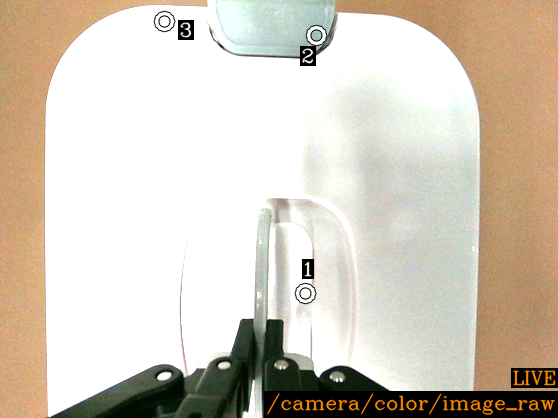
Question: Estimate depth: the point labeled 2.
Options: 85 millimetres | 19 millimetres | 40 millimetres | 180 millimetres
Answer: 180 millimetres

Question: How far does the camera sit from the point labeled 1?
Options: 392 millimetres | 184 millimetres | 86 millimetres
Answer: 184 millimetres

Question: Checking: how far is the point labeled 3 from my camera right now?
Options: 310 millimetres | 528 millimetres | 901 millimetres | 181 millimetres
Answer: 181 millimetres

